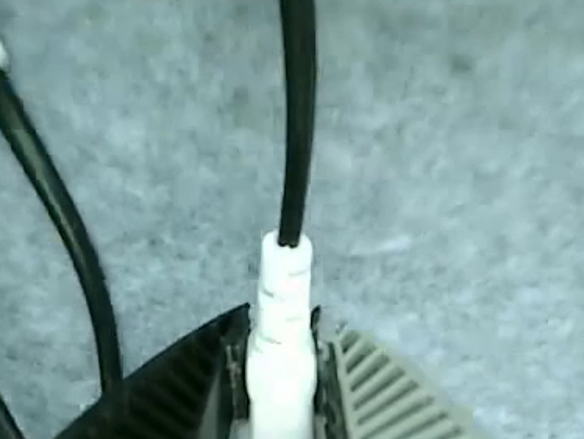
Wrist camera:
Q: From where this photo was taken, how far away is the surface at 308,341 (mm)?
A: 125 millimeters
Q: From where this photo was taken, how far away is the surface at 414,66 (mm)?
A: 150 millimeters
Q: From where this photo was taken, how far away is the surface at 508,411 (mm)?
A: 174 millimeters
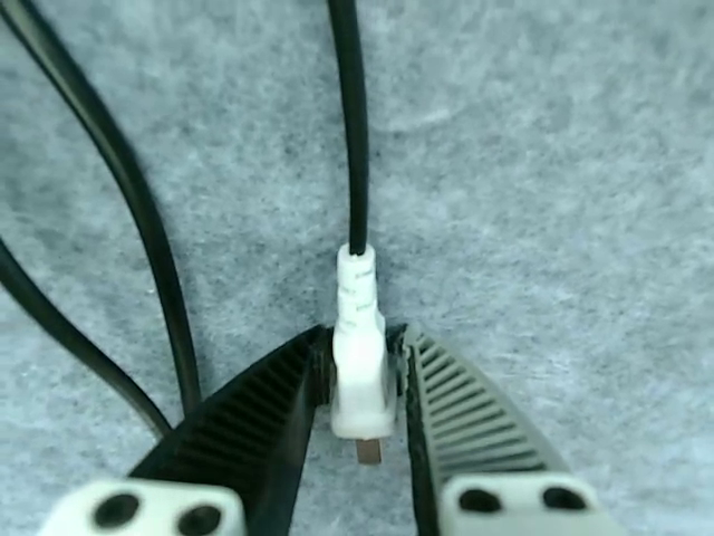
Q: From where this photo was taken, how far away is the surface at 478,220 (mm)?
A: 128 millimeters
Q: From where this photo was taken, how far away is the surface at 146,348 (mm)?
A: 147 millimeters
Q: From where this photo was taken, how far away is the surface at 39,294 (mm)?
A: 123 millimeters
